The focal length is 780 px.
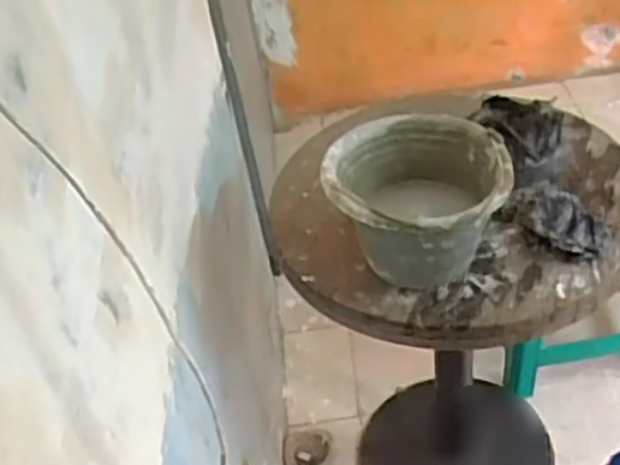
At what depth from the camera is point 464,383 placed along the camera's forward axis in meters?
1.776

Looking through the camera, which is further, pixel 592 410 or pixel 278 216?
pixel 592 410

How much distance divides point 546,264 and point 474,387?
78.5cm

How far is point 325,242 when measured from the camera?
3.936ft

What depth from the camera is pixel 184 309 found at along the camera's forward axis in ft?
3.539

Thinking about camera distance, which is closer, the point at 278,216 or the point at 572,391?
the point at 278,216

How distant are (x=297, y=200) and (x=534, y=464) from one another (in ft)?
2.816

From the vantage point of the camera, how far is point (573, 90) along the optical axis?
9.045 ft

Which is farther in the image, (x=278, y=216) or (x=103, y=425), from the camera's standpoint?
(x=278, y=216)

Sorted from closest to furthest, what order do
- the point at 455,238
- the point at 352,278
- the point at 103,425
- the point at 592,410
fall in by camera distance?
the point at 103,425 → the point at 455,238 → the point at 352,278 → the point at 592,410

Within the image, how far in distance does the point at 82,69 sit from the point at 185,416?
43.5 centimetres

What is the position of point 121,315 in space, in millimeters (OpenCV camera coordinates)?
(-186, 83, 799)

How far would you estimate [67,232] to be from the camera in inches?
27.10

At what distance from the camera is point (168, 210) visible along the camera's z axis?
110.4 cm

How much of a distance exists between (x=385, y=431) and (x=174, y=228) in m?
0.850

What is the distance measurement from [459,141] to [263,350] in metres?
0.821

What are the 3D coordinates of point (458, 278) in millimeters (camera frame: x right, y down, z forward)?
(212, 65, 1097)

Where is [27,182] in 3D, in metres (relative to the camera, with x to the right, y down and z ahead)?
(-0.214, -0.038, 0.619)

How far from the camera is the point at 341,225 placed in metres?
1.194

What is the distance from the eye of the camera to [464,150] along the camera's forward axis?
3.751ft

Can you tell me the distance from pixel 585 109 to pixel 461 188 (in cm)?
177.6

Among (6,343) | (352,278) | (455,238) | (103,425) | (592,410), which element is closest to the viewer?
(6,343)

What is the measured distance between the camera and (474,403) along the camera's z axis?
1.766 metres
